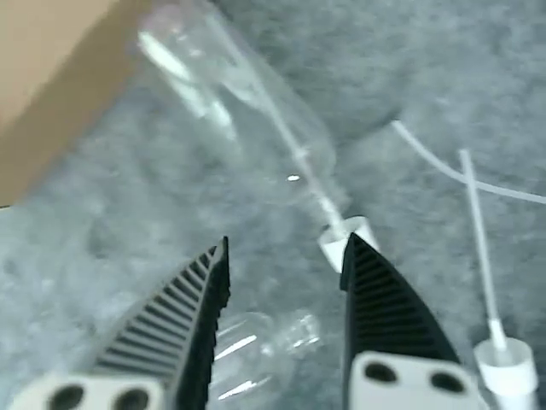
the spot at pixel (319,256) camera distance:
18.7 centimeters
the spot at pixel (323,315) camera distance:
19.1 centimeters
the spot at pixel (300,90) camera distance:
17.8 centimeters
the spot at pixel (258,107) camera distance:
17.9 centimeters
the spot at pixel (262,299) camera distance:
19.2 centimeters
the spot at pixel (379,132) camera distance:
17.7 centimeters
